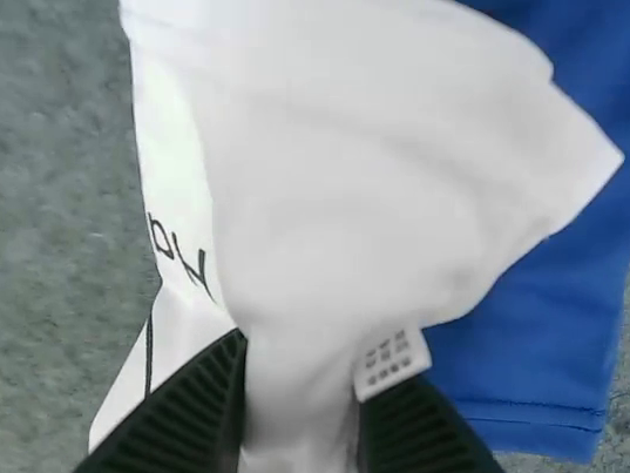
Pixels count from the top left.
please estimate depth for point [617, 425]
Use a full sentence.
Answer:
From the lens, point [617, 425] is about 0.213 m away.
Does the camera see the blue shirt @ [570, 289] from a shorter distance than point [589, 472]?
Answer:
yep
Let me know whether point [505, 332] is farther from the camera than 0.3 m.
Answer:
nope
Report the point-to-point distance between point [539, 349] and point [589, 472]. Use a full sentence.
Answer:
The vector from point [539, 349] to point [589, 472] has a length of 0.073 m.
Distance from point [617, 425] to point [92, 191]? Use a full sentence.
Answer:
From point [92, 191] to point [617, 425] it is 0.223 m.
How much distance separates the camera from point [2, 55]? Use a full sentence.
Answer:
From where the picture was taken, point [2, 55] is about 0.179 m away.
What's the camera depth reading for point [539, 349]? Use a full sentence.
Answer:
The camera is separated from point [539, 349] by 0.190 m.
